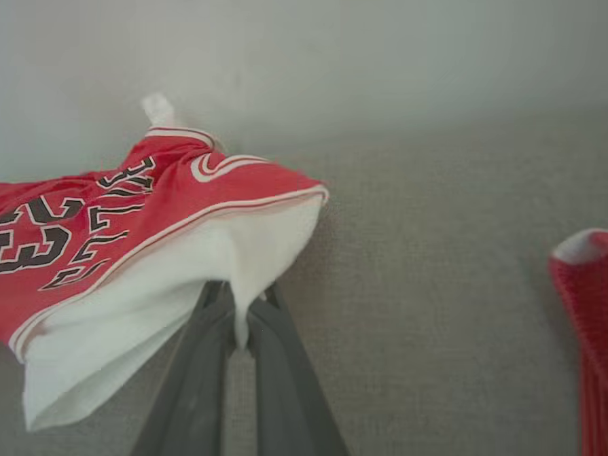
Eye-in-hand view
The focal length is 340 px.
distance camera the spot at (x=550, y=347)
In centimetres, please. 15.3 centimetres
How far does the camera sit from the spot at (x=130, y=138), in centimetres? 41.7 centimetres
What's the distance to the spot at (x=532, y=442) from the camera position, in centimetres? 13.5 centimetres
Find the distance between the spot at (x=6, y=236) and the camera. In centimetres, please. 24.4 centimetres
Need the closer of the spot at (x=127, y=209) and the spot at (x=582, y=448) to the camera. the spot at (x=582, y=448)
